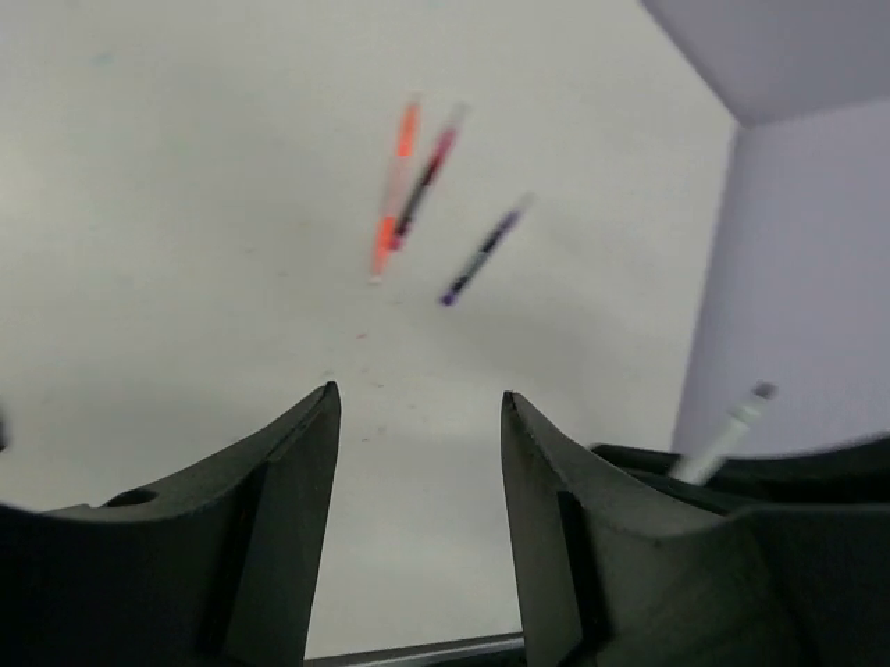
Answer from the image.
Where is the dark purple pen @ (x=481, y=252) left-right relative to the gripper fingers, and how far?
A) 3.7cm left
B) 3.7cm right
B
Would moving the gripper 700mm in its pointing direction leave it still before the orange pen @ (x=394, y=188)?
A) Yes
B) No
B
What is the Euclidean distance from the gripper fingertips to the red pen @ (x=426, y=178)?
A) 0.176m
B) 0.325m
B
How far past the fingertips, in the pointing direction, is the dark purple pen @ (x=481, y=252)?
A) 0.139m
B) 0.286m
B
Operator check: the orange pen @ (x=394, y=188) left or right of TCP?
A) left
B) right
A
